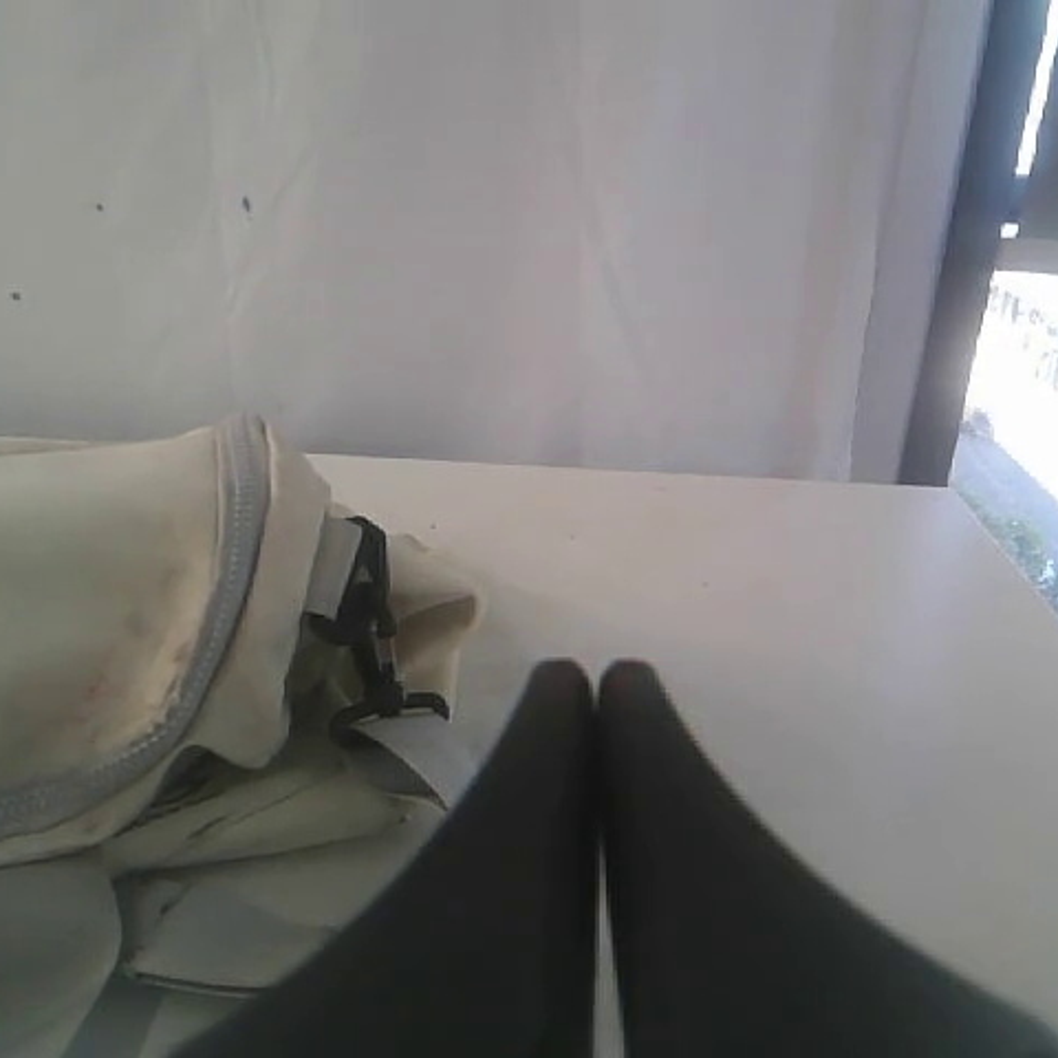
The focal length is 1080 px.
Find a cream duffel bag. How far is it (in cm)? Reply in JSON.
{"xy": [153, 671], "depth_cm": 36.7}
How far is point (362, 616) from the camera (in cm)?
40.8
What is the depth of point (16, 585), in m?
0.36
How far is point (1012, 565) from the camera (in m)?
0.68
